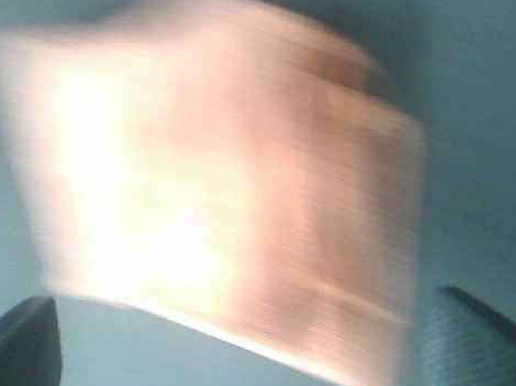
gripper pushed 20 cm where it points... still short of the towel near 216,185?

nope

